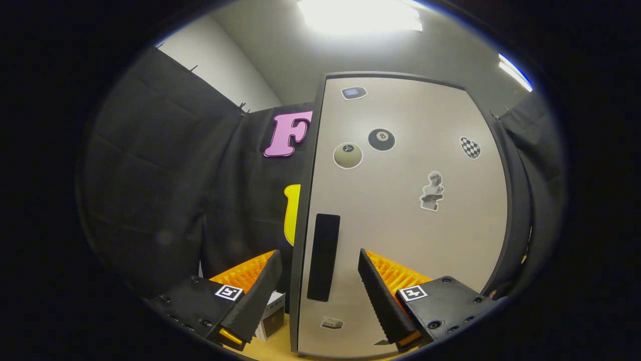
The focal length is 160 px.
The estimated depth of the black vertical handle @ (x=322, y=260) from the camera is 0.20 m.
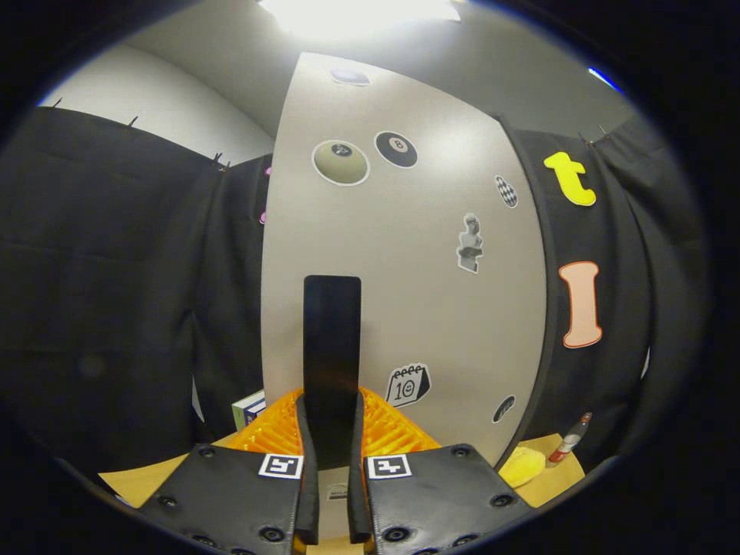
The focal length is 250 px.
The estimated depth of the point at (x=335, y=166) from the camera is 0.18 m.
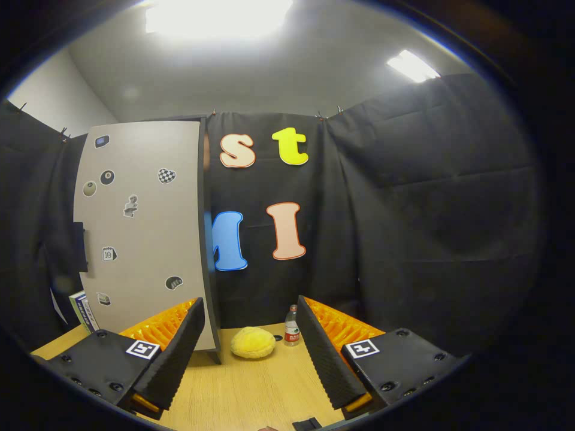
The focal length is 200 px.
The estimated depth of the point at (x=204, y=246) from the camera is 0.38 m.
